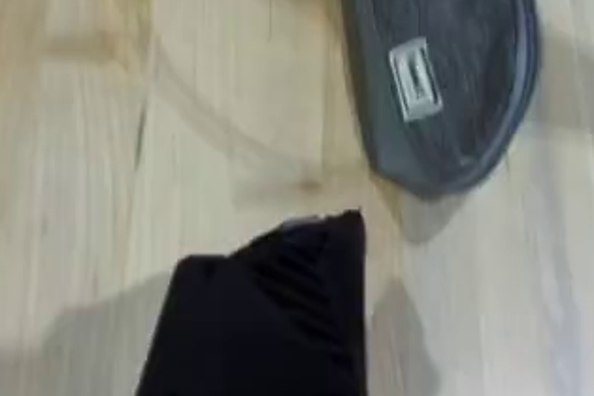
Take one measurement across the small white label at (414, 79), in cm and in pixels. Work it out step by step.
True size ≈ 3.9 cm
Opposite edges: (405, 43), (424, 116)
Size in the image = √((424 - 405)² + (116 - 43)²) = 75 px
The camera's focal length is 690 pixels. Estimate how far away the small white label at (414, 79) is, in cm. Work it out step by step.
Distance = focal length · true size / size in the image = 690 · 3.9 / 75 = 35.9 cm
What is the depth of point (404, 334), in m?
0.343
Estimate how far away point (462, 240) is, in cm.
37.8
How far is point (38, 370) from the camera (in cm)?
26.7
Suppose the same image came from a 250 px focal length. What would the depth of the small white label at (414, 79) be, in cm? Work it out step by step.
Distance = focal length · true size / size in the image = 250 · 3.9 / 75 = 13.0 cm
